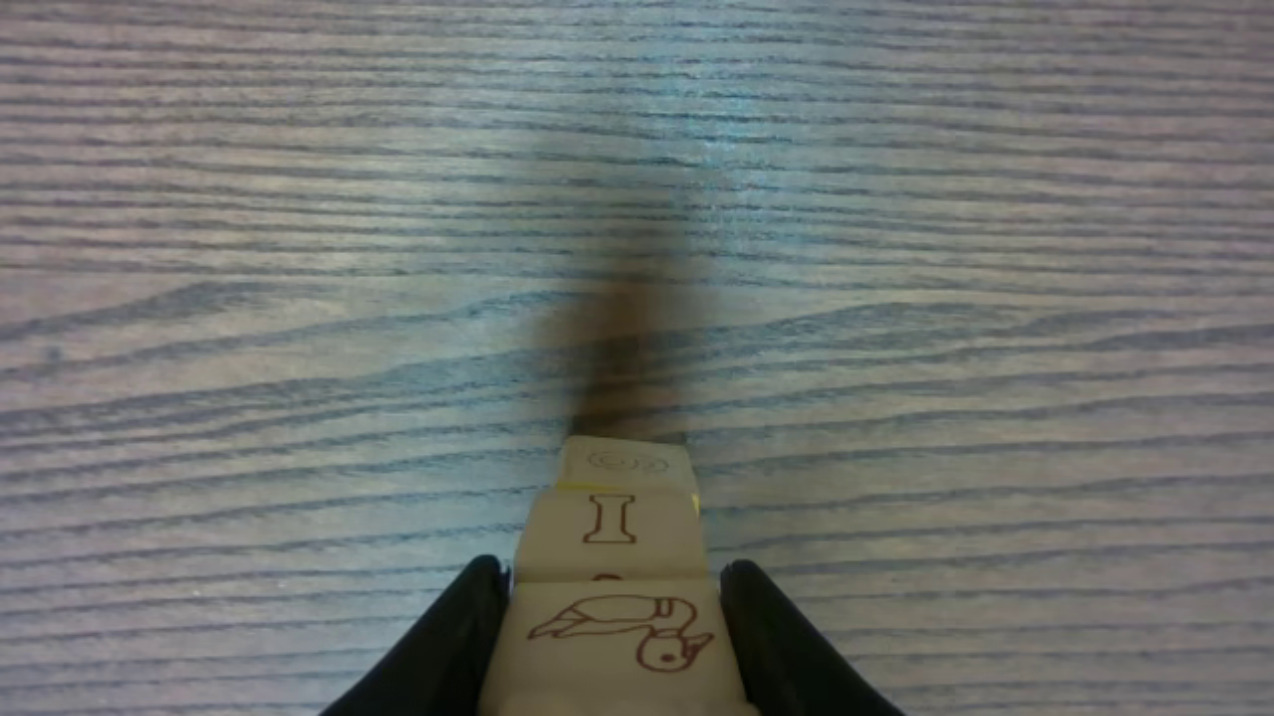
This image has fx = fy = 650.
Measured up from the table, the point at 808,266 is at 0.0cm.
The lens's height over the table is 15.2cm.
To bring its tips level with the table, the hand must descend 6.5cm.
